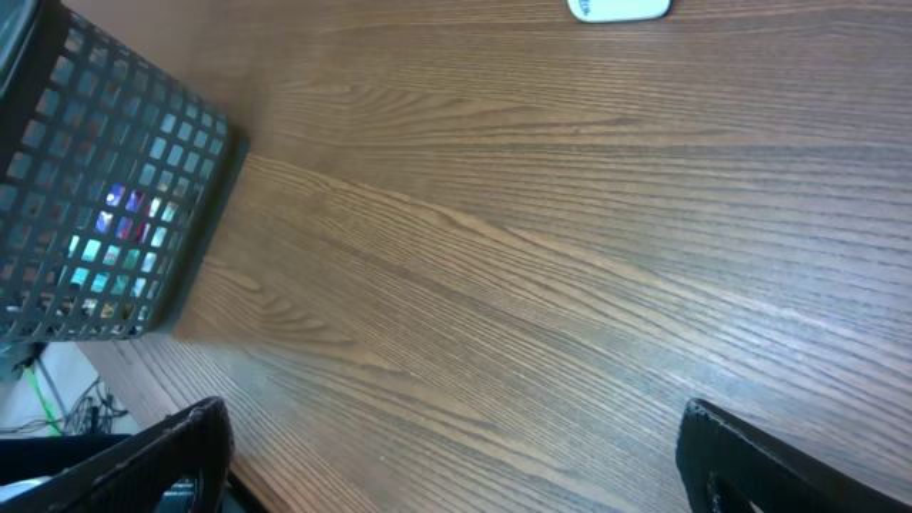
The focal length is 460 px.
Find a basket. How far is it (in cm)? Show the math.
Location: (121, 150)
Edges: (123, 46), (123, 338)
Size in pixels = 338 - 46 = 292 px
Physical size ≈ 36.9 cm
Distance = focal length · physical size / size in pixels = 460 · 36.9 / 292 = 58.1 cm
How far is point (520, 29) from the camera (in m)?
0.480
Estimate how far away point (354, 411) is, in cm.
46.5
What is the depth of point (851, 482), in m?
0.061
